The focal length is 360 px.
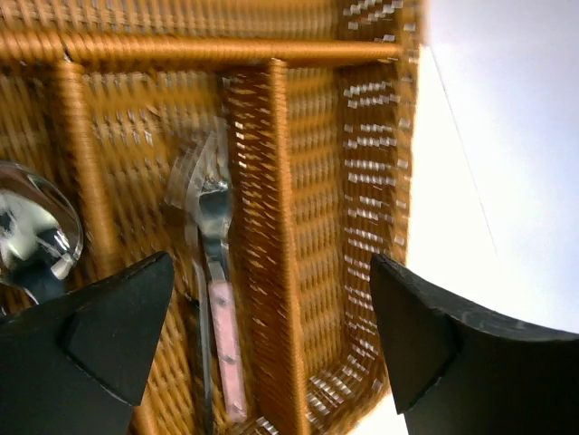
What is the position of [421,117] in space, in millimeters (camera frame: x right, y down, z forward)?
(132, -99, 337)

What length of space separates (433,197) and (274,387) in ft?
0.860

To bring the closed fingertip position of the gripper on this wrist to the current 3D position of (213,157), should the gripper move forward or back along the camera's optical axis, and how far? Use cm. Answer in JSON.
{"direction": "forward", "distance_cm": 5.0}

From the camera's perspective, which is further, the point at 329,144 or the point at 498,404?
the point at 329,144

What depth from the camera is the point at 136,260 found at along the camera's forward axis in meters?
0.195

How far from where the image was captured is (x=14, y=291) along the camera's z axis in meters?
0.157

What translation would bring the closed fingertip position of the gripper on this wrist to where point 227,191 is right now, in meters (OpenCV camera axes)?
(-0.026, -0.033, 0.054)

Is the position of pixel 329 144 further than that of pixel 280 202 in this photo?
Yes

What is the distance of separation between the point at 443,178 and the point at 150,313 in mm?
356

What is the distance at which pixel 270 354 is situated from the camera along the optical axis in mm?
240

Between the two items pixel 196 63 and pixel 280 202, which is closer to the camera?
pixel 196 63

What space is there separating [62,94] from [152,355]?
9.5cm

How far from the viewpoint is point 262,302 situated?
0.230 meters

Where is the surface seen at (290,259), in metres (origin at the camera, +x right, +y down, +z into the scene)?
(0.005, 0.022, 0.199)

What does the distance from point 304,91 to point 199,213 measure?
0.110m

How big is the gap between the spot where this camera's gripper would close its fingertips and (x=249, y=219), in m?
0.071

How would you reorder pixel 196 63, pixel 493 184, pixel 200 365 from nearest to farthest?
pixel 196 63
pixel 200 365
pixel 493 184

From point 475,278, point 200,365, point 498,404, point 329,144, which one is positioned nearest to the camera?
point 498,404

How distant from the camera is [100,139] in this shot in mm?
170

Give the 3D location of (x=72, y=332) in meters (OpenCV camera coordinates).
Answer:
(-0.048, 0.025, 0.080)

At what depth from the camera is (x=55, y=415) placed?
77 millimetres

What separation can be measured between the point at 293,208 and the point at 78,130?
15.7cm

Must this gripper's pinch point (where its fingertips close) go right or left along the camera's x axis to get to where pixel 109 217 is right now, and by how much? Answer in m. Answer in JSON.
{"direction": "left", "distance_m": 0.061}

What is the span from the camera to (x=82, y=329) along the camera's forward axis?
0.277ft

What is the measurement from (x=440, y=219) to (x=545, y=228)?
0.131 meters

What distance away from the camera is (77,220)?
0.151 meters

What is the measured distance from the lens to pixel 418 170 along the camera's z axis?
357mm
